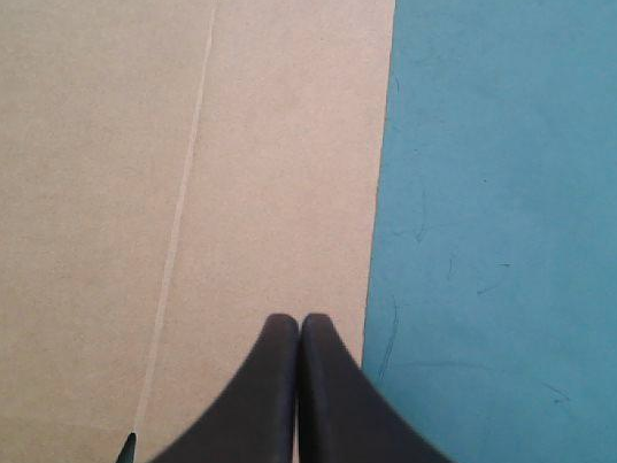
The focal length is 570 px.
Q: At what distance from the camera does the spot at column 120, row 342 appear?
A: 27.9 cm
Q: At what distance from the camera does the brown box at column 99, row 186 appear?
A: 29.6 cm
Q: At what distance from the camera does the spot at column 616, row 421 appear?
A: 26.5 cm
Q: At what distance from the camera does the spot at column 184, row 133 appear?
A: 30.0 cm
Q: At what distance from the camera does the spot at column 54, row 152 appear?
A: 30.0 cm
